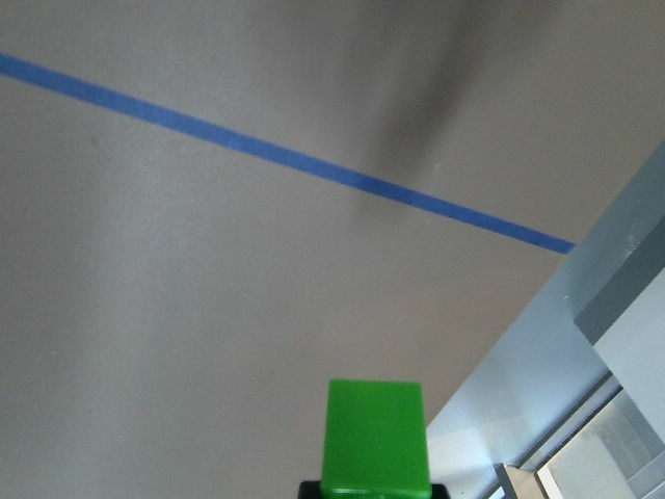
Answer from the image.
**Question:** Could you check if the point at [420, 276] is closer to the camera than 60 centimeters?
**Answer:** yep

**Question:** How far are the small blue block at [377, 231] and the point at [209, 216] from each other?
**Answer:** I can't find the small blue block in this picture.

